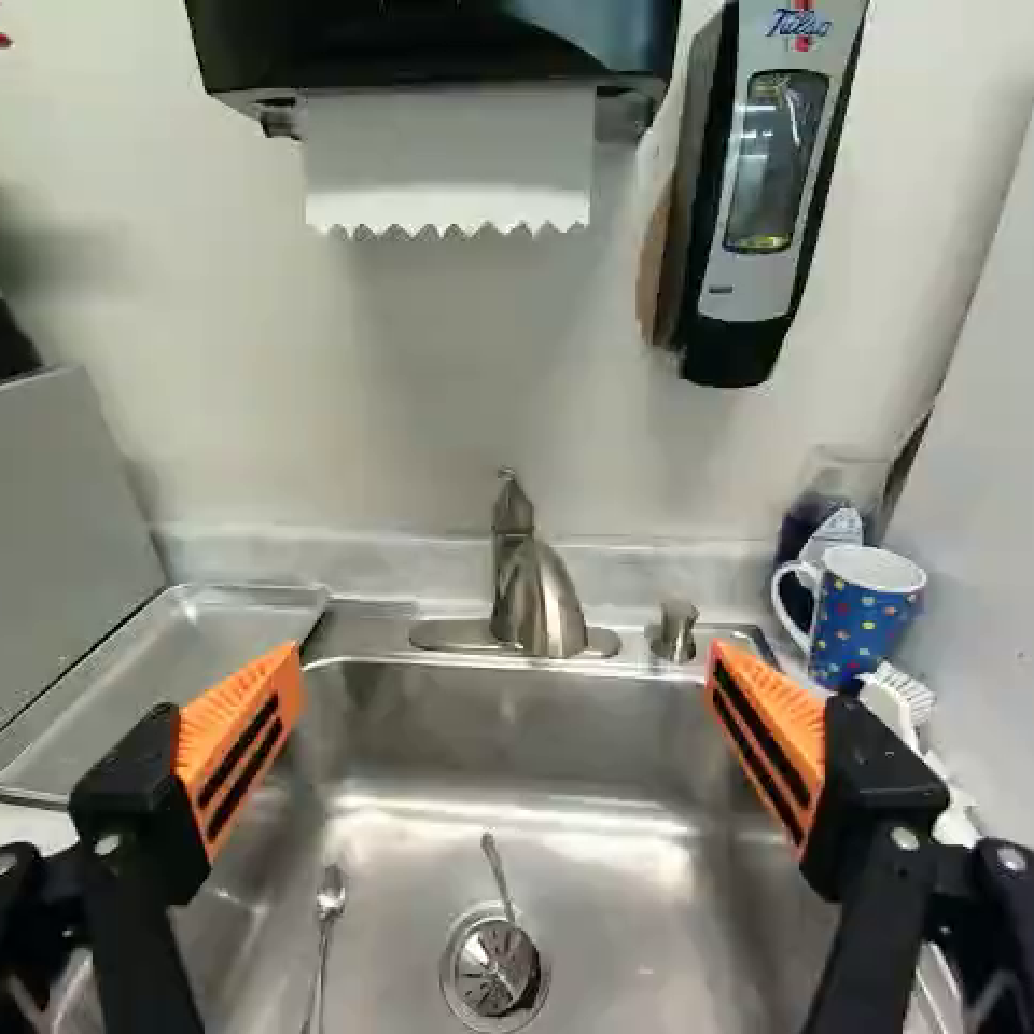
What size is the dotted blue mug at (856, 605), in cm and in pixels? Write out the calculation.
Actual size ~ 12.0 cm
Edge pixels: (827, 552), (886, 658)
Apparent size = sqrt((886 - 827)**2 + (658 - 552)**2) = 121 px
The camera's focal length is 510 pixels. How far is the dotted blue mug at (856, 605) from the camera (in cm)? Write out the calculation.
Distance from the camera = focal length * actual size / apparent size = 510 * 12.0 / 121 = 50.6 cm
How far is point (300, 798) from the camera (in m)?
0.617
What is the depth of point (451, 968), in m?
0.530
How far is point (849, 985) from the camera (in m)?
0.080
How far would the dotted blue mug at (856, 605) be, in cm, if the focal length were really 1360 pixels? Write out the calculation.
Distance from the camera = focal length * actual size / apparent size = 1360 * 12.0 / 121 = 134.9 cm
